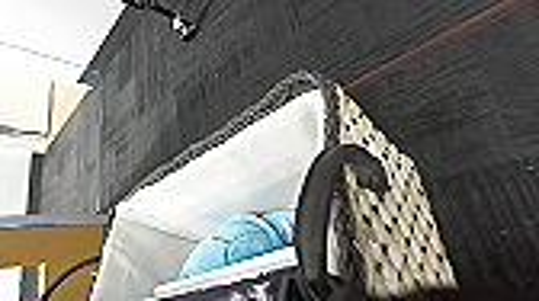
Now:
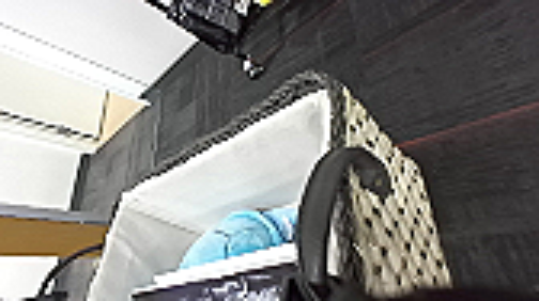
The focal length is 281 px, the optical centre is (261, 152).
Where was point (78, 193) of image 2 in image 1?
[34, 196]
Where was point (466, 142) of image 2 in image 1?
[415, 71]
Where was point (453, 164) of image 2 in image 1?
[403, 100]
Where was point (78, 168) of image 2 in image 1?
[30, 169]
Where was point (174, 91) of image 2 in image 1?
[113, 69]
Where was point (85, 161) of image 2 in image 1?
[36, 161]
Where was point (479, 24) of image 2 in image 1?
out of view
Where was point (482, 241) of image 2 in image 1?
[440, 185]
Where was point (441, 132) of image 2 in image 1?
[386, 65]
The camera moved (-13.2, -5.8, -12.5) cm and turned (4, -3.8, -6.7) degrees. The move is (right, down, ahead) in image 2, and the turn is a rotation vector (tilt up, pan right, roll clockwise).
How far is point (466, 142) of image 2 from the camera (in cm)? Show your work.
Match in image 1: (415, 71)
Lens distortion: small
Corrected for the turn = (415, 71) rotated by (-4, 3.8, 6.7) degrees = (445, 109)
Shift in y = 109 - 142 = -33 px
Pixels from centre = 109 - 152 = -43 px
Depth = (focal length * move down - pixels from centre * move ahead) / shift = (281 * (-5.8) - (-43) * (-12.5)) / (-33) = (-1629.8 - 537.5) / (-33) = -2167.3 / (-33) = 65.7 cm
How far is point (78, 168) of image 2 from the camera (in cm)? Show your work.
Match in image 1: (30, 169)
Lens distortion: small
Corrected for the turn = (30, 169) rotated by (-4, 3.8, 6.7) degrees = (57, 163)
Shift in x = 57 - 78 = -21 px
Pixels from centre = 57 - 261 = -204 px
Depth = (focal length * move right - pixels from centre * move ahead) / shift = (281 * (-13.2) - (-204) * (-12.5)) / (-21) = (-3709.2 - 2550) / (-21) = -6259.2 / (-21) = 298.1 cm
